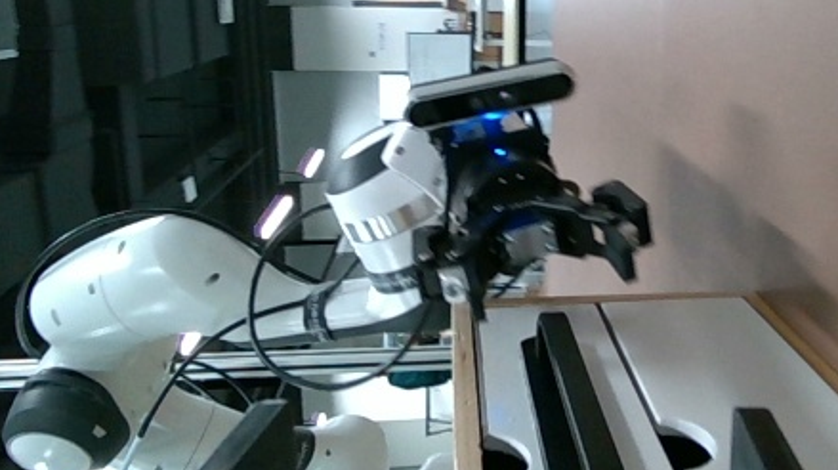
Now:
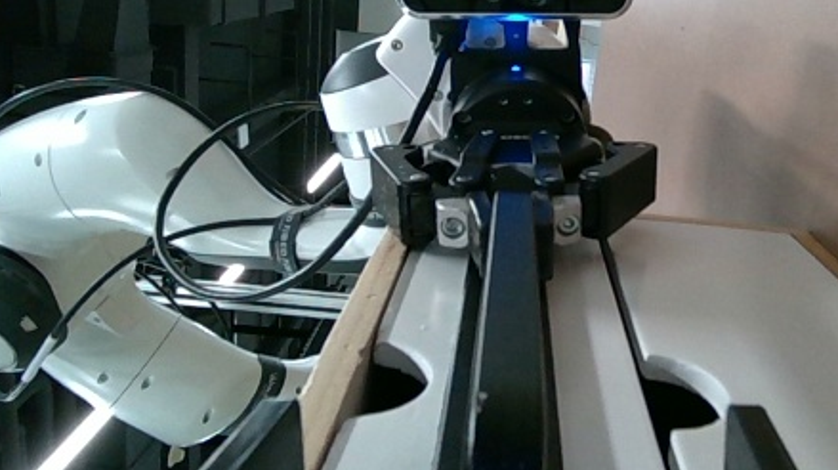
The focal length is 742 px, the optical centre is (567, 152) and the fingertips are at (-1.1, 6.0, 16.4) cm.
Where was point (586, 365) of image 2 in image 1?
[622, 430]
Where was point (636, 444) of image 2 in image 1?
out of view
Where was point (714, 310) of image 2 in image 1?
[696, 372]
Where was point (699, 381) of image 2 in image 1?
[695, 431]
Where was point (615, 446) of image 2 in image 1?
out of view
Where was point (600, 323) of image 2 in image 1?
[619, 388]
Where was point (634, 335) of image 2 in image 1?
[645, 399]
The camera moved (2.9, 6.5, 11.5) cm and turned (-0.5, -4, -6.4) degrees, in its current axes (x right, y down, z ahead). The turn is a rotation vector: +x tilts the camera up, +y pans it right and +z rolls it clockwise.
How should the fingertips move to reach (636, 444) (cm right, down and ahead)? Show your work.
Match in image 1: out of view, so can't triangulate
Depth: about 18.1 cm
Right of the camera = (x - centre x) * depth / focal length = (636 - 567) * 18.1 / 742 = 1.7 cm
Down from the camera = (y - centre y) * depth / focal length = (444 - 152) * 18.1 / 742 = 7.1 cm
From the fingertips = (right, down, depth) - fingertips = (1.7, 7.1, 18.1) - (-1.1, 6.0, 16.4) = (2.8, 1.1, 1.7) cm
Would closing now pinch that exact spot? no
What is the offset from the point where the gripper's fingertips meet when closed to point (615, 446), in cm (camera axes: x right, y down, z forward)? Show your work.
Match in image 1: out of view, so can't triangulate
Depth: about 18.0 cm
Right of the camera = (x - centre x) * depth / focal length = (615 - 567) * 18.0 / 742 = 1.2 cm
Down from the camera = (y - centre y) * depth / focal length = (446 - 152) * 18.0 / 742 = 7.1 cm
From the fingertips = (right, down, depth) - fingertips = (1.2, 7.1, 18.0) - (-1.1, 6.0, 16.4) = (2.3, 1.1, 1.6) cm
Would closing now pinch that exact spot? maybe
